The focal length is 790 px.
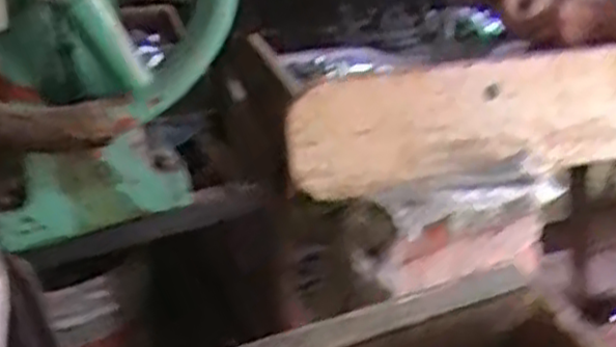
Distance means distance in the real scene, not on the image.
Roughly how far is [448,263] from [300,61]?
0.410 meters

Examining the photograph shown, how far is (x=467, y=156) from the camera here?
3.273 ft

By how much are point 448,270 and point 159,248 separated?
1.165 ft

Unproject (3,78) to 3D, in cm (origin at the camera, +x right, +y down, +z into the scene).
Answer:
(-38.3, -11.9, 101.8)

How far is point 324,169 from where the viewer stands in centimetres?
94.8

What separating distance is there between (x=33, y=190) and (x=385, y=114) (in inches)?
15.69

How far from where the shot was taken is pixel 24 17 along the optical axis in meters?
0.792

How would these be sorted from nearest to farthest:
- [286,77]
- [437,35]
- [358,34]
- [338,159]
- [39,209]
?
[39,209], [338,159], [286,77], [437,35], [358,34]

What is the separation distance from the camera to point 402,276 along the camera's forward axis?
954 millimetres

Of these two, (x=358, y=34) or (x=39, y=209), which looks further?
(x=358, y=34)

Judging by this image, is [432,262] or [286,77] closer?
[432,262]

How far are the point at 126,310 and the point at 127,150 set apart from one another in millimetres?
322

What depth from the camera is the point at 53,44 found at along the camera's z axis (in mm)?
854

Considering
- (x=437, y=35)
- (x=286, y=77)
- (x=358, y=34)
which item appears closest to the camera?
(x=286, y=77)

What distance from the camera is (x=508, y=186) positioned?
96.3 centimetres

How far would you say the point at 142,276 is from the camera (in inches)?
41.55

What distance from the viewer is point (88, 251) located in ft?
2.962

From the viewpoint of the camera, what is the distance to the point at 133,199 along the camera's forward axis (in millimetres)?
880

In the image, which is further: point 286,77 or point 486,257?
point 286,77

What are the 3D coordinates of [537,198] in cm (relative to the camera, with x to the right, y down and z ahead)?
(29.3, 3.2, 99.8)

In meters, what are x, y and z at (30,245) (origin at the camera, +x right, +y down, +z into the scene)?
(-0.292, 0.076, 0.847)

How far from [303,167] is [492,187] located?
23.0 cm

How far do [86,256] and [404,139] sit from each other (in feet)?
1.295
